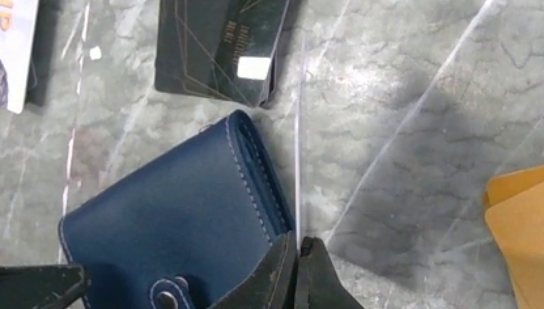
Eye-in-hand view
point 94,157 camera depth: 10.6 inches
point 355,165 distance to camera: 7.9 inches
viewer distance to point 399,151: 7.5 inches
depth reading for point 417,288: 7.4 inches
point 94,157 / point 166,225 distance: 2.6 inches
